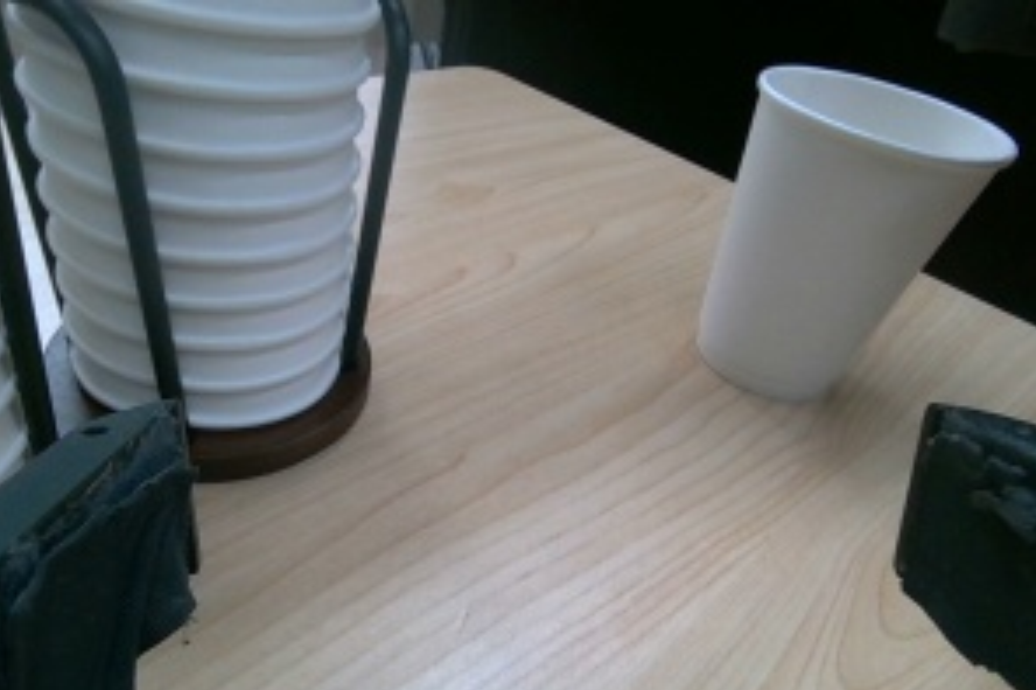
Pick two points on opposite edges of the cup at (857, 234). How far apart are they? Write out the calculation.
True size ≈ 12.5 cm
Edges: (815, 398), (896, 86)
Size in the image = √((896 - 815)² + (398 - 86)²) = 322 px
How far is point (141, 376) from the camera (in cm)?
21.6
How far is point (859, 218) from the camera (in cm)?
25.6
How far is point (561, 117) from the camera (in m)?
0.56
